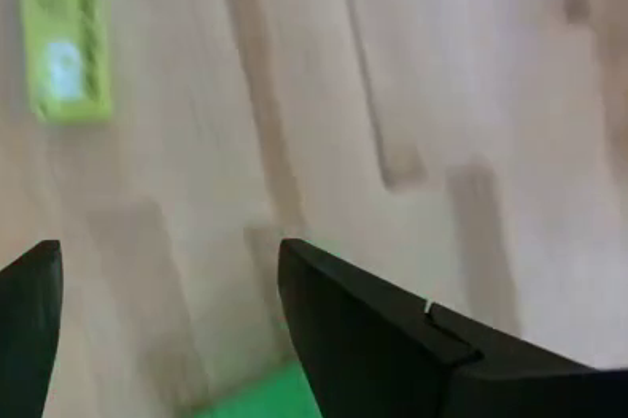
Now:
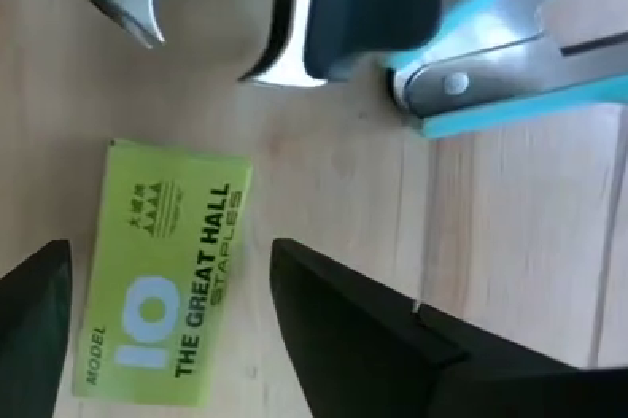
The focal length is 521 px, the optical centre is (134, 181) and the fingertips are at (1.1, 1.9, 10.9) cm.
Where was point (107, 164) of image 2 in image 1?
out of view
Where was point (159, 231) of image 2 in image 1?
[57, 15]
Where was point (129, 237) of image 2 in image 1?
[41, 20]
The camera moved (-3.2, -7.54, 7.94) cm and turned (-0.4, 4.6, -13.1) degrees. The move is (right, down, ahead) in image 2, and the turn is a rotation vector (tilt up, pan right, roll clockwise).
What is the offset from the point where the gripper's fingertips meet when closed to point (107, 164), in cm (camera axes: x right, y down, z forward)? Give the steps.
In image 1: out of view, so can't triangulate
Depth: about 9.7 cm
Right of the camera = (x - centre x) * depth / focal length = (107 - 134) * 9.7 / 521 = -0.5 cm
Down from the camera = (y - centre y) * depth / focal length = (164 - 181) * 9.7 / 521 = -0.3 cm
From the fingertips = (right, down, depth) - fingertips = (-0.5, -0.3, 9.7) - (1.1, 1.9, 10.9) = (-1.6, -2.2, -1.2) cm
Between the fingers? no
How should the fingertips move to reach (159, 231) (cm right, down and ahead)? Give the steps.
In image 1: (57, 15)
Lens distortion: small
Without the rotation = (57, 15) rotated by (0.4, -4.6, 13.1) degrees = (55, -9)
Disparity in y = -9 - 231 = -240 px
Pixels from centre = -9 - 181 = -190 px
Depth = (focal length * move down - pixels from centre * move ahead) / disparity = (521 * (-7.54) - (-190) * 7.94) / (-240) = (-3928.34 - (-1508.6)) / (-240) = -2419.74 / (-240) = 10.1 cm
Right of the camera = (x - centre x) * depth / focal length = (159 - 134) * 10.1 / 521 = 0.5 cm
Down from the camera = (y - centre y) * depth / focal length = (231 - 181) * 10.1 / 521 = 1.0 cm
From the fingertips = (right, down, depth) - fingertips = (0.5, 1.0, 10.1) - (1.1, 1.9, 10.9) = (-0.6, -0.9, -0.8) cm
Between the fingers? maybe
